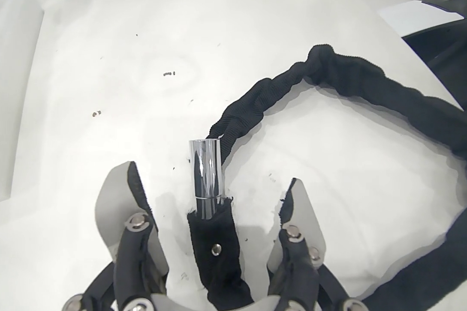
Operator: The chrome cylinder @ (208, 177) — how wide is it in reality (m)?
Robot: around 0.018 m
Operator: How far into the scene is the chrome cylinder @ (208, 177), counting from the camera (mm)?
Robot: around 119 mm
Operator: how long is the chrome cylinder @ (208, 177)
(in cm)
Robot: around 4.5 cm
